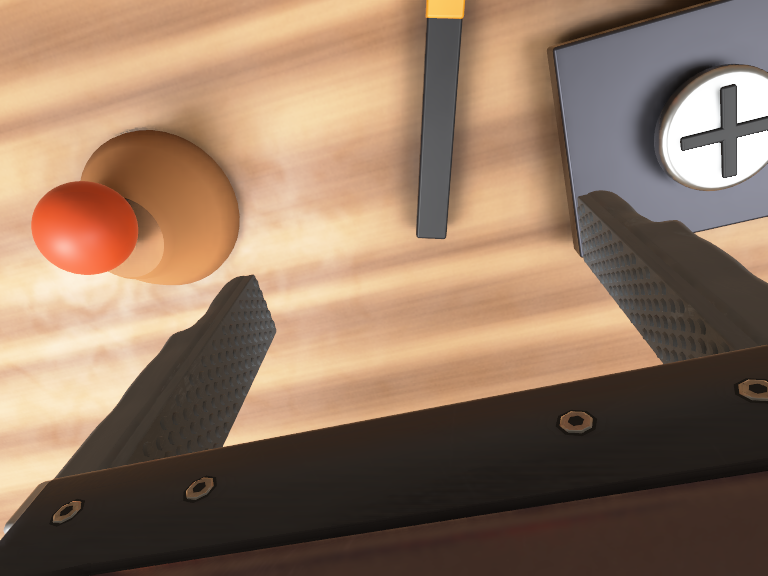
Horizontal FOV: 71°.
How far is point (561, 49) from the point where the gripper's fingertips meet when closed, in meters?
0.190

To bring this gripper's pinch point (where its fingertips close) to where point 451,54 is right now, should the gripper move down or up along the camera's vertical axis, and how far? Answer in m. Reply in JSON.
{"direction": "up", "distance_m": 0.126}

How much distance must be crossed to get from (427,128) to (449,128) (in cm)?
1.3

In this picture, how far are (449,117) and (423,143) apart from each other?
0.021 m

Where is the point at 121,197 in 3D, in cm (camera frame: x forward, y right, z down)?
(29.7, -14.5, -5.0)

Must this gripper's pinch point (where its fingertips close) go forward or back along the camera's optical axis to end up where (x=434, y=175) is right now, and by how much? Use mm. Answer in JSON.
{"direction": "forward", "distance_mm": 151}

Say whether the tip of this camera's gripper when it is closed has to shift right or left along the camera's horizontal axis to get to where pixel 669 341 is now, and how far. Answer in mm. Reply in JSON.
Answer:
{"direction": "right", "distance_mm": 50}

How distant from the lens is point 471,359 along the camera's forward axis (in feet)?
1.366

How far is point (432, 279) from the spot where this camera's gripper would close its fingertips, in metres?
0.206

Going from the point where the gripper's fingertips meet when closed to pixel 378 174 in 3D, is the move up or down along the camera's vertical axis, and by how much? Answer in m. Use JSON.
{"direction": "up", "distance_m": 0.069}

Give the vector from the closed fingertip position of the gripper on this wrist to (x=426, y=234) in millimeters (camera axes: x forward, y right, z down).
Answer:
(168, 17, -28)

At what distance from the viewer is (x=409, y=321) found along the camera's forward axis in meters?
0.405

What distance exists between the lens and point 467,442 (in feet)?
0.222

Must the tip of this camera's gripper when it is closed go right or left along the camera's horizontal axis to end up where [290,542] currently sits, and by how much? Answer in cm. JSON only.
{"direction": "left", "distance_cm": 2.2}

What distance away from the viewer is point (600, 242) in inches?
6.02

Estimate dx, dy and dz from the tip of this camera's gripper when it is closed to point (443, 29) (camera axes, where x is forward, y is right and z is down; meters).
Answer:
(0.117, 0.022, -0.138)

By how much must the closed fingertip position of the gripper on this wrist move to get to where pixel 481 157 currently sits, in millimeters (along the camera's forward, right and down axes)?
(167, 53, -79)

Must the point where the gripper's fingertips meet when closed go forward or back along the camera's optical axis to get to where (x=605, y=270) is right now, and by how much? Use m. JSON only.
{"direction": "back", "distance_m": 0.029}

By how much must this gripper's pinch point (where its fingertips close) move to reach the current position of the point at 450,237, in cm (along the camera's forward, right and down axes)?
(19.1, 3.5, -2.8)

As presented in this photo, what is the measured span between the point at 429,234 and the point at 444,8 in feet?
0.432
